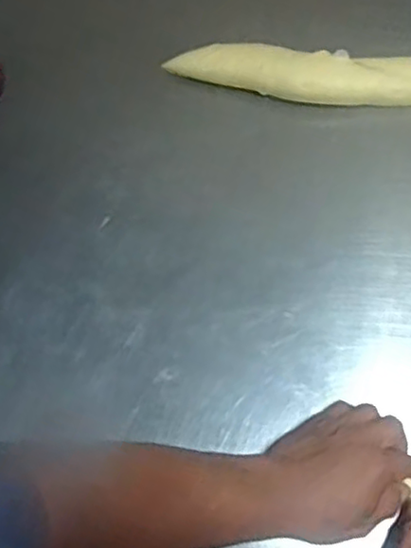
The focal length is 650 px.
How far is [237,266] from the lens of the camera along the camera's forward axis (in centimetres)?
67.5

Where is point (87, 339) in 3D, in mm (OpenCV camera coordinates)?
(-113, 62, 672)

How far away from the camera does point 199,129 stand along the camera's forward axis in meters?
0.74

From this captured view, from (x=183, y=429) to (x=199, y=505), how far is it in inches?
6.77

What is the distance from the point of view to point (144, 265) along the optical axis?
2.274ft

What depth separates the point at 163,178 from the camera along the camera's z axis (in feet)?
2.39

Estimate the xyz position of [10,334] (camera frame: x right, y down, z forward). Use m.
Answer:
(-0.190, 0.058, 0.691)

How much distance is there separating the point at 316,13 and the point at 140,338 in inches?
21.36

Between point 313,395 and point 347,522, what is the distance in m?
0.14

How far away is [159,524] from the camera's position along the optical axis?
1.408ft

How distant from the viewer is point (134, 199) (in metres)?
0.73

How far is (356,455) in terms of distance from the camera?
50.4cm

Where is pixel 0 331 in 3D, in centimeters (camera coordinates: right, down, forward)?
(-20.1, 5.5, 69.4)

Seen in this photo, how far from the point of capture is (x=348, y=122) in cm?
70.8

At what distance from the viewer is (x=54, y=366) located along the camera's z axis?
0.66 meters

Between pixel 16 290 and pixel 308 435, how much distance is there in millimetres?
346
